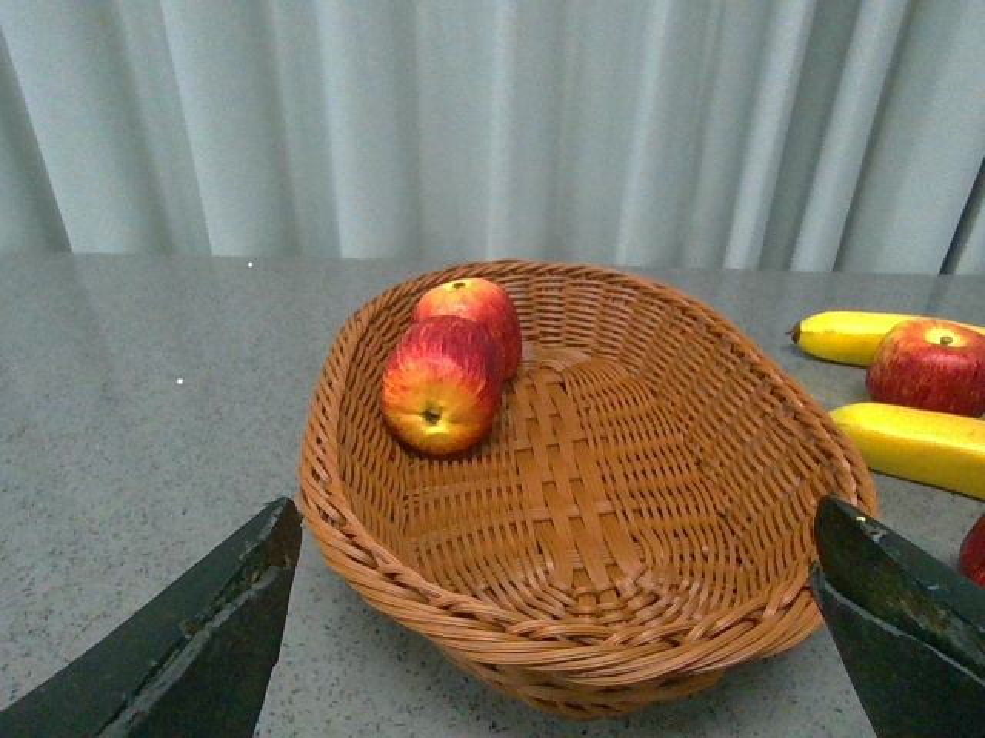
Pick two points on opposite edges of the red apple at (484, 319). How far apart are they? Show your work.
Real size ≈ 6.5 cm
Edge pixels: (432, 287), (521, 343)
Size in the image = √((521 − 432)² + (343 − 287)²) = 105 px
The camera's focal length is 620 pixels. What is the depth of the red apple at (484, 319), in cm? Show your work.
Distance = focal length × real size / size in the image = 620 × 6.5 / 105 = 38.4 cm
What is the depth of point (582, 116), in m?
0.632
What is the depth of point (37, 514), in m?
0.316
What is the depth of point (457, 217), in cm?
68.1
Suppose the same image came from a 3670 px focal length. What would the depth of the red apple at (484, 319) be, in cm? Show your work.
Distance = focal length × real size / size in the image = 3670 × 6.5 / 105 = 227.2 cm
